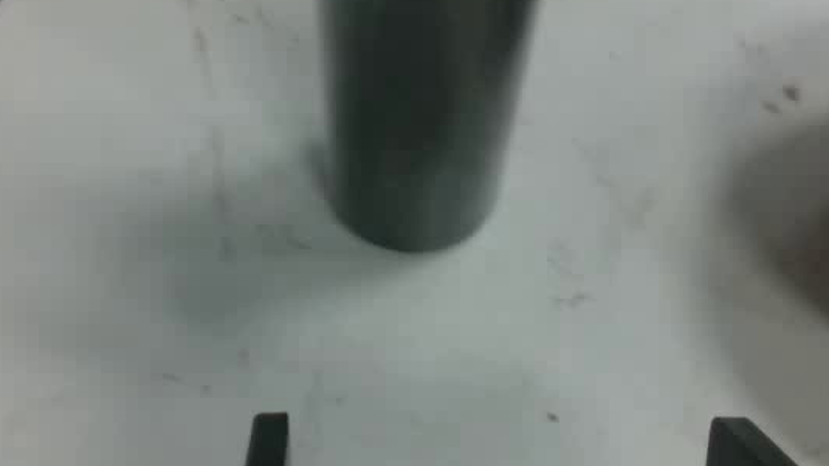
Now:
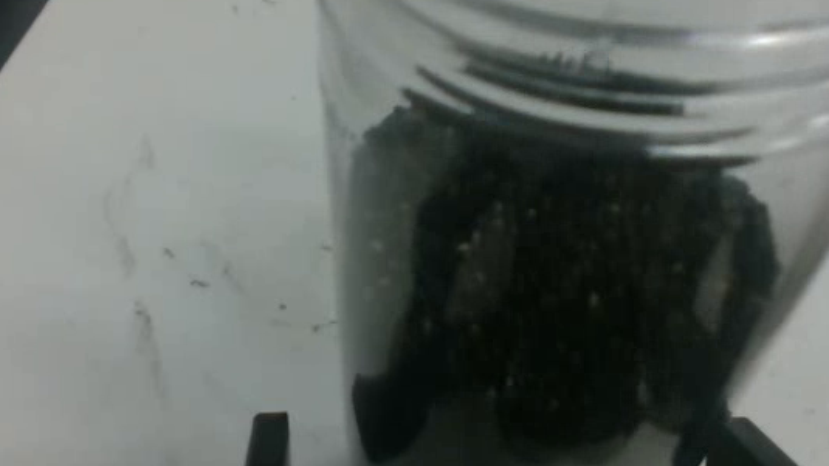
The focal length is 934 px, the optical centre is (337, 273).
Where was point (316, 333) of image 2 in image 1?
[319, 58]
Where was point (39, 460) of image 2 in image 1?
[128, 118]
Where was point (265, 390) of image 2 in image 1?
[280, 90]
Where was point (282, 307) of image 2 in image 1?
[298, 39]
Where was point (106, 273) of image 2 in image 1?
[176, 6]
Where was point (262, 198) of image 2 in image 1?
out of view
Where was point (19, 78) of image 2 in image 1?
out of view
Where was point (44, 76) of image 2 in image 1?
out of view
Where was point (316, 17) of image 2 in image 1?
out of view
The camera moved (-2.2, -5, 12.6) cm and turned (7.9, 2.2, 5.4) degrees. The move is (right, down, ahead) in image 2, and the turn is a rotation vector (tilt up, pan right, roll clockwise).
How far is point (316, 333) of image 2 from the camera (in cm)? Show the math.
Same point in image 1: (319, 58)
Lens distortion: small
Without the rotation = (319, 58) rotated by (-7.9, -2.2, -5.4) degrees = (270, 194)
Disparity in y = 194 - 333 = -139 px
Pixels from centre = 194 - 273 = -79 px
Depth = (focal length * move down - pixels from centre * move ahead) / disparity = (934 * (-5) - (-79) * 12.6) / (-139) = (-4670 - (-995.4)) / (-139) = -3674.6 / (-139) = 26.4 cm
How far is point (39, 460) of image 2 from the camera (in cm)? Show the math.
Same point in image 1: (128, 118)
Lens distortion: small
Without the rotation = (128, 118) rotated by (-7.9, -2.2, -5.4) degrees = (85, 269)
Disparity in y = 269 - 460 = -191 px
Pixels from centre = 269 - 273 = -4 px
Depth = (focal length * move down - pixels from centre * move ahead) / disparity = (934 * (-5) - (-4) * 12.6) / (-191) = (-4670 - (-50.4)) / (-191) = -4619.6 / (-191) = 24.2 cm
